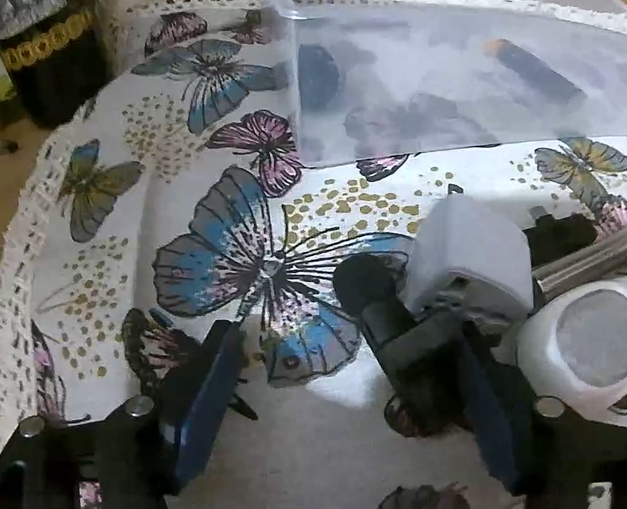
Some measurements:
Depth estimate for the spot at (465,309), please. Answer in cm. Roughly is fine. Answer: 11 centimetres
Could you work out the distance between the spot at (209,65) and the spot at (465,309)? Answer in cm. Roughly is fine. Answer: 20 centimetres
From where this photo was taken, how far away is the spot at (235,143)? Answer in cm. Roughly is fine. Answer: 18 centimetres
